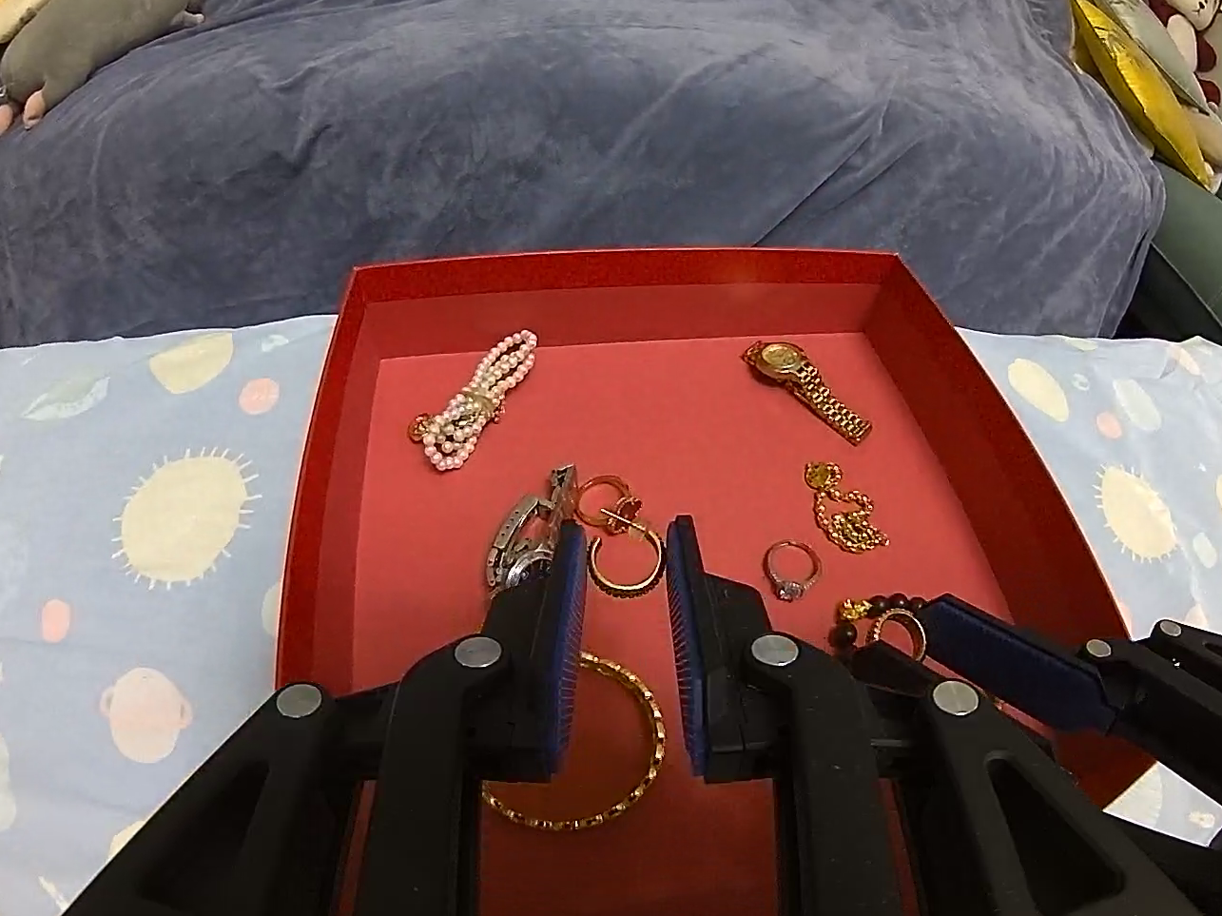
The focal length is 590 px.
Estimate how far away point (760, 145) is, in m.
0.628
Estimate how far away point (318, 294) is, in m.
0.659
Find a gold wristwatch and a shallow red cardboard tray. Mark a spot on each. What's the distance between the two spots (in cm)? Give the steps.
Gold wristwatch: at (778, 361), depth ≈ 24.6 cm
Shallow red cardboard tray: at (640, 387), depth ≈ 24.4 cm
Difference across the image ≈ 6.0 cm
Depth difference = 24.6 − 24.4 = 0.2 cm
Distance = √(difference across the image² + depth difference²) = √(6.0² + 0.2²) = 6.0 cm
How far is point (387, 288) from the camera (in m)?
0.216
